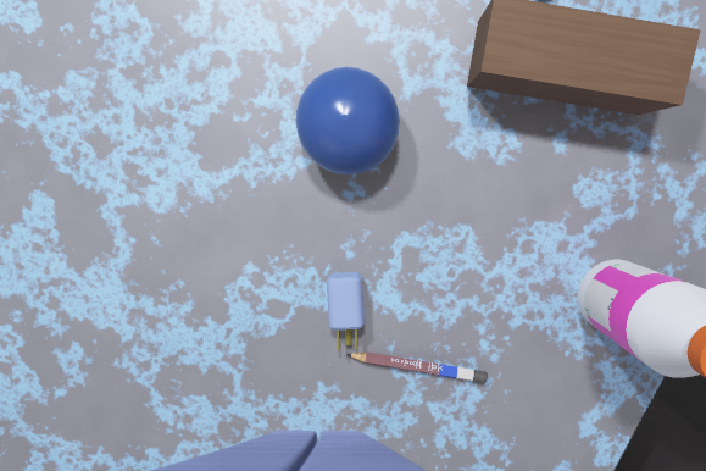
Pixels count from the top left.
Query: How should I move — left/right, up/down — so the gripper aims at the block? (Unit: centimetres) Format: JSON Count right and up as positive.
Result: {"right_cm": 13.0, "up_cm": 11.4}
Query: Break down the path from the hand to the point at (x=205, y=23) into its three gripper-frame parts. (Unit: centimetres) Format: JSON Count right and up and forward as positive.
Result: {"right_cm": -10.7, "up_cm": 14.6, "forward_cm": 33.0}
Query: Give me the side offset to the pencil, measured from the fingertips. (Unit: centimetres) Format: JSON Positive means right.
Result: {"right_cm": 4.1}
